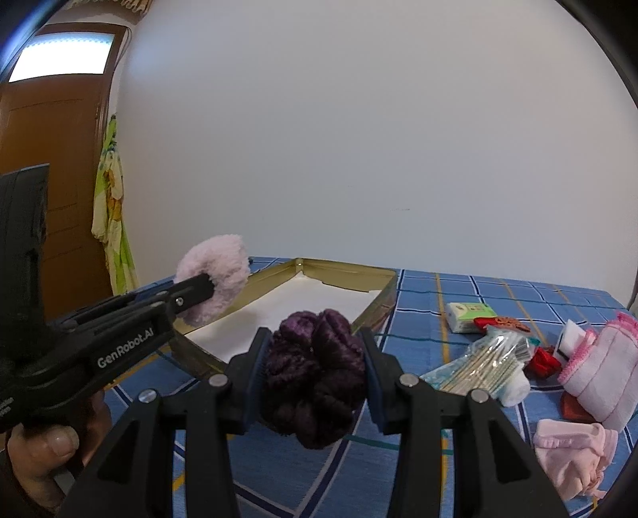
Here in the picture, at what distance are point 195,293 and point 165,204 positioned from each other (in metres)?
0.764

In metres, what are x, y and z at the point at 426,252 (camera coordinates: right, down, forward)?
(0.222, -0.037, 0.425)

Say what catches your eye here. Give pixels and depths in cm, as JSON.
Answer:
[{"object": "purple velvet scrunchie", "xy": [314, 370], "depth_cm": 9.1}]

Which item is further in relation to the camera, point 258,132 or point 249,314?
point 258,132

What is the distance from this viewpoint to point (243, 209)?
1.926ft

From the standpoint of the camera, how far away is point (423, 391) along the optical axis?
68 mm

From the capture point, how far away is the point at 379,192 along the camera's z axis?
43.1cm

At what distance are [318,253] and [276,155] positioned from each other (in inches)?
9.60

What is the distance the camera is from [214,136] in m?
0.556

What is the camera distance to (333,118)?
0.417 metres

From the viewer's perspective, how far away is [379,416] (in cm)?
6.9

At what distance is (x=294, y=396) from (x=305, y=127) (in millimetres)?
508

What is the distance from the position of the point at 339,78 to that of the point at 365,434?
566 mm

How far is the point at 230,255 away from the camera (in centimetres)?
17.7

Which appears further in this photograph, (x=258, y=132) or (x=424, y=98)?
(x=258, y=132)

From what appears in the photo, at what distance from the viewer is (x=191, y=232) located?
705 millimetres

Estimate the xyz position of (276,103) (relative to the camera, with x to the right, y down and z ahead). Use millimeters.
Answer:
(-80, -388, 455)

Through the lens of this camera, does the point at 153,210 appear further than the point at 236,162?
Yes
